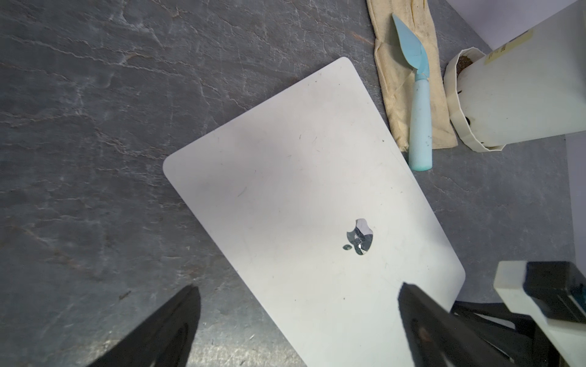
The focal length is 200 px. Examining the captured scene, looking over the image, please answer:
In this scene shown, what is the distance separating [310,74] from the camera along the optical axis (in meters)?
0.220

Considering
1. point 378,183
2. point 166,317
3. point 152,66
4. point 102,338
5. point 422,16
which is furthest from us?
point 422,16

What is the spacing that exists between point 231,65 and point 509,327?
342 mm

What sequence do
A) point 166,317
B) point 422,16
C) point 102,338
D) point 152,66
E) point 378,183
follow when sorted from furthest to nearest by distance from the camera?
point 422,16 > point 378,183 > point 152,66 > point 102,338 > point 166,317

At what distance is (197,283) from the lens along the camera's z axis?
153mm

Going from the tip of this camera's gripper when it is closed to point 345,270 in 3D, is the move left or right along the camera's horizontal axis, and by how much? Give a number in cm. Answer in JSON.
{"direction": "right", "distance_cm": 4.7}

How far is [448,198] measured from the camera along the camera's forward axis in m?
0.296

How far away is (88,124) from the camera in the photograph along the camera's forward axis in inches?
5.46

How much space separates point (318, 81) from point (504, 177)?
404 mm

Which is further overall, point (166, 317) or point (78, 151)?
point (78, 151)

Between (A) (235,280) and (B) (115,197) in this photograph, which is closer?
(B) (115,197)

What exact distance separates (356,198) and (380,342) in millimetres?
134

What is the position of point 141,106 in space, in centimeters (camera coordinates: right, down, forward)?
(-11.4, -5.1, 15.2)

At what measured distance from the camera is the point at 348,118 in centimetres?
22.1

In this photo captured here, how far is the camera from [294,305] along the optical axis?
172 mm

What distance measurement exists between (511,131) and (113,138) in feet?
1.497

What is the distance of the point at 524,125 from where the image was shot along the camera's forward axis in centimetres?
27.2

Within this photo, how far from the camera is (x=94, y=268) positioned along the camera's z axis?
0.131m

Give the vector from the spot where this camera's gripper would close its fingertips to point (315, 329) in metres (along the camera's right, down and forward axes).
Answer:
(0.017, 0.069, 0.082)

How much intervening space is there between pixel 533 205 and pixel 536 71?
30.8 centimetres

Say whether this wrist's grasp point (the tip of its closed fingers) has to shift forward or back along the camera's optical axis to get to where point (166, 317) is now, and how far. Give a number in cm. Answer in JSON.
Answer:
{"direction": "back", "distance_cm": 1.9}

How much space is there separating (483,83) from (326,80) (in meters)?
0.246

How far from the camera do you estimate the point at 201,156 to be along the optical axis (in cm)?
15.3

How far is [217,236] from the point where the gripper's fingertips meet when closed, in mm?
84

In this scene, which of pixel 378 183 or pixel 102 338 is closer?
pixel 102 338

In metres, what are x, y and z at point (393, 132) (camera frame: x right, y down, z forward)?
(0.121, -0.056, 0.256)

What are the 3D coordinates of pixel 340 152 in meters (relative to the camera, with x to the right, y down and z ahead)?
(0.046, -0.027, 0.212)
